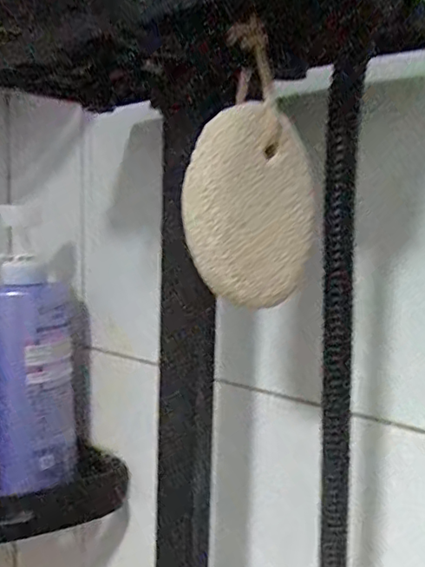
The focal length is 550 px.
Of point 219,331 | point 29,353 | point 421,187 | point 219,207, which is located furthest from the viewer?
point 29,353

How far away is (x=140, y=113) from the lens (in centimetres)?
41.8

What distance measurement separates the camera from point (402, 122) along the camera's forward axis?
0.899 feet

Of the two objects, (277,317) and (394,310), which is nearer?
(394,310)

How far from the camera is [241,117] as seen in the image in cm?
22.5

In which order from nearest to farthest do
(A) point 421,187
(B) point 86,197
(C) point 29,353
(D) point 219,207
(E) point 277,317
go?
(D) point 219,207 < (A) point 421,187 < (E) point 277,317 < (C) point 29,353 < (B) point 86,197

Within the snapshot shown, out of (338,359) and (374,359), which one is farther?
(374,359)

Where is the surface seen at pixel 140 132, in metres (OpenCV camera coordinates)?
(-0.056, -0.116, 0.429)

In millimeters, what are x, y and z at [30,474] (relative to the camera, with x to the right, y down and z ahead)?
(-145, 152, 442)

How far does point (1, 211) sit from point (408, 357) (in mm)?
349

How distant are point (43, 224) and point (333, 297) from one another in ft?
1.08

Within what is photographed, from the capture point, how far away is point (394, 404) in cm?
29.7

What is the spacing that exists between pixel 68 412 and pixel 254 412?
0.18 m

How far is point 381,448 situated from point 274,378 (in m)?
0.09

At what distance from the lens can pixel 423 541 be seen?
293mm

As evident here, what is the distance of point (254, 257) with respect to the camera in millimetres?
231

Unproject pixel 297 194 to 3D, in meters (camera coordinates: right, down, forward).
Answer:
(0.037, -0.039, 0.241)

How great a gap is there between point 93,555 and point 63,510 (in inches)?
4.70

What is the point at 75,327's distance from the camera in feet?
1.54

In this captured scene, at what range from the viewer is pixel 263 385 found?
0.36m

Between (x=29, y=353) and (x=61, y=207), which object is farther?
(x=61, y=207)

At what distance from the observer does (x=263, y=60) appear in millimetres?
231
